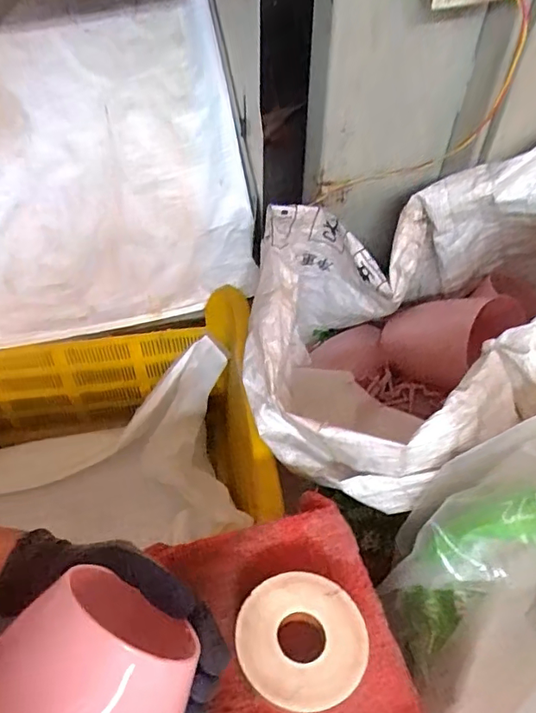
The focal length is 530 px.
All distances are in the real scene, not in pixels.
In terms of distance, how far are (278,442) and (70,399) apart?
1.577 feet

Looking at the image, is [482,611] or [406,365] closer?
[482,611]

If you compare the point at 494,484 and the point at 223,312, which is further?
the point at 223,312

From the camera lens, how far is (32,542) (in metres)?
0.388

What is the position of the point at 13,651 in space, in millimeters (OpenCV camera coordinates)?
(-152, 176, 286)

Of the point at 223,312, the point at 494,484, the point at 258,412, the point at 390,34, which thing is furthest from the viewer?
the point at 223,312

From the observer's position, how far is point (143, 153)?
88.5 cm

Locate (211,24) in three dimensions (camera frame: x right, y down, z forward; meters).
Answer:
(-0.089, -0.487, 0.847)

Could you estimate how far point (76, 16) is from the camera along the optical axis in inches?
34.19

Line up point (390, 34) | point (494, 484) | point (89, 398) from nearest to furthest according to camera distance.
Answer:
point (494, 484) < point (390, 34) < point (89, 398)

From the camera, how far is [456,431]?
1.668 feet

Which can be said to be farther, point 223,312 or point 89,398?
point 89,398

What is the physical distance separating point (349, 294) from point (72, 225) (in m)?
0.461

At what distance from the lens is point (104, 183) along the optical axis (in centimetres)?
86.0

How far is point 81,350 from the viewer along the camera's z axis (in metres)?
0.854

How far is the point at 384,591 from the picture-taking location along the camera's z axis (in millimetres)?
522

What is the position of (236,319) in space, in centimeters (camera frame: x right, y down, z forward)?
(-5.1, -5.3, 82.9)

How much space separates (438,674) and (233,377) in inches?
19.87

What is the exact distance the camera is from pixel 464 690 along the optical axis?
0.407 meters

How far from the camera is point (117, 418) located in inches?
38.07

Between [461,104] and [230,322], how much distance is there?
42.4cm

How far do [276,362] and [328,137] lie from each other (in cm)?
37.5

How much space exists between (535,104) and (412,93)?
15.1 cm
